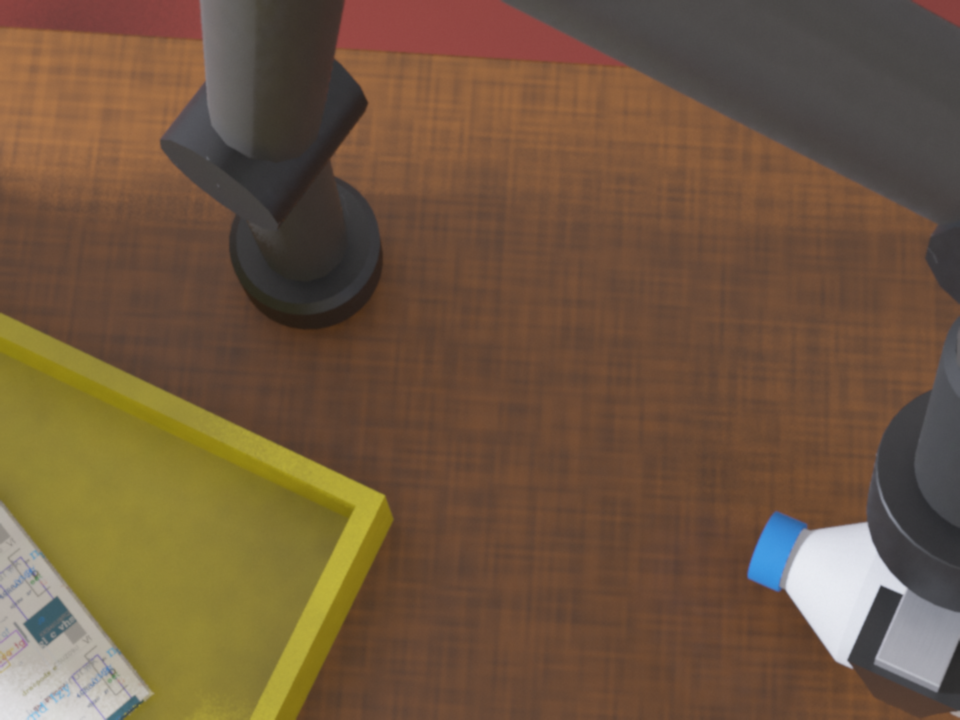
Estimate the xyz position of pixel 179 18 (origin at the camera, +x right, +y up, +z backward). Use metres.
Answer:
(-0.336, 0.382, -1.609)

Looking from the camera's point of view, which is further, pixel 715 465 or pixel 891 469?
pixel 715 465

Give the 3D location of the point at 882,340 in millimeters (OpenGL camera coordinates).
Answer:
(192, 9, -687)

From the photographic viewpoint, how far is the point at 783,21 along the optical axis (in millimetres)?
300

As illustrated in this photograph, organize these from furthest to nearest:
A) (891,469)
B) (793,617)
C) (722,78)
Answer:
1. (793,617)
2. (891,469)
3. (722,78)

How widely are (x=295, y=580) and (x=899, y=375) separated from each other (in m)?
0.299

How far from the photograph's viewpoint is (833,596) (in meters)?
0.559

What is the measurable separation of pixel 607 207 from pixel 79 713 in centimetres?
33.7

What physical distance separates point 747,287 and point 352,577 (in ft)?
0.779

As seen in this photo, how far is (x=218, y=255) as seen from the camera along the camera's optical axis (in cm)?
69.4

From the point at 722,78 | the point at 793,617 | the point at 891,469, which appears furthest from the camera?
the point at 793,617

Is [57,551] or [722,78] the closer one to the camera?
[722,78]

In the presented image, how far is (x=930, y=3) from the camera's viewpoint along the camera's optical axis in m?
1.624

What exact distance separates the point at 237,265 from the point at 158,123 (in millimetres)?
102

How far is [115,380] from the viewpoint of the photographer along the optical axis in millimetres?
602

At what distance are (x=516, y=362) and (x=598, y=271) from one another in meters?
0.060

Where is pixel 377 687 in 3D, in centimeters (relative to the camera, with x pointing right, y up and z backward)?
(-4.6, -14.7, -64.6)

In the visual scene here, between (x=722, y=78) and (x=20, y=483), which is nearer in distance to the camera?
(x=722, y=78)

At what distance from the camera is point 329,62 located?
43.5 centimetres

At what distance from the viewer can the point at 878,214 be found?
0.702 metres

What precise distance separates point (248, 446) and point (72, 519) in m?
0.117

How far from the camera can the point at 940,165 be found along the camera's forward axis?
31.5 cm

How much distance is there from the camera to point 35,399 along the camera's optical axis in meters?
0.673
